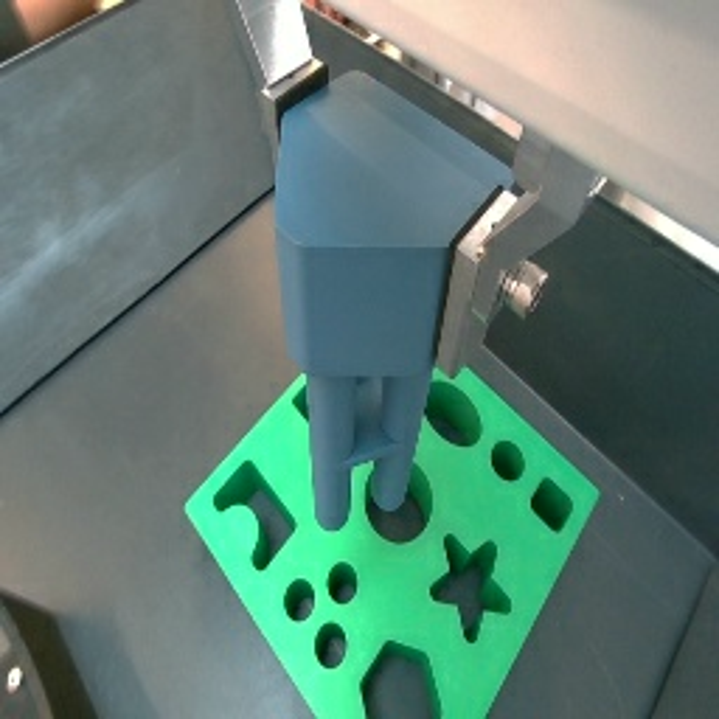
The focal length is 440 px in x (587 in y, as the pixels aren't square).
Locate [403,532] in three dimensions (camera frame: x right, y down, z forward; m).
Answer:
(0.044, 0.111, 0.375)

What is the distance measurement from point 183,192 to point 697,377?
1.745ft

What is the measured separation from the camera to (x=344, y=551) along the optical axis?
32.4cm

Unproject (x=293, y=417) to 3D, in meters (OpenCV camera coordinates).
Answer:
(-0.049, 0.037, 0.372)

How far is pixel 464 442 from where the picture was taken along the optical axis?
0.405m

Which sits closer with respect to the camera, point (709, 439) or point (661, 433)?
point (709, 439)

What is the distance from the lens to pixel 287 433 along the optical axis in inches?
14.38

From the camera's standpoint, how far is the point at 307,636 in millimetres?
300

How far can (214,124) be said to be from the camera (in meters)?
0.549

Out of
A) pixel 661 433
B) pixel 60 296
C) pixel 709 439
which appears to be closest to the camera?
pixel 709 439

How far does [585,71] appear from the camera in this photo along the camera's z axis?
0.063 m

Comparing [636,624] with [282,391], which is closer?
[636,624]

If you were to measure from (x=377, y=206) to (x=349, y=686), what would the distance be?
257mm

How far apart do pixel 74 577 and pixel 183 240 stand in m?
0.293

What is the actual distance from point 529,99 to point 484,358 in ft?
1.302

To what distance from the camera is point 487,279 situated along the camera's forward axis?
0.113 metres

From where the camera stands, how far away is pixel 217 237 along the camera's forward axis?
533 mm

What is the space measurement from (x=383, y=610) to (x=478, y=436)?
0.135 metres

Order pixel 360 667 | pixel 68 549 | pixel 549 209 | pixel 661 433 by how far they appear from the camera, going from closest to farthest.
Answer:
pixel 549 209, pixel 360 667, pixel 661 433, pixel 68 549

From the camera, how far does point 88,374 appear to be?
45.4 cm

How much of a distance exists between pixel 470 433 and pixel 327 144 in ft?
0.992

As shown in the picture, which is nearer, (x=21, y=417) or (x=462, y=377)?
(x=462, y=377)

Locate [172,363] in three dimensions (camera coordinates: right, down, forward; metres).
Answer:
(-0.187, 0.003, 0.458)
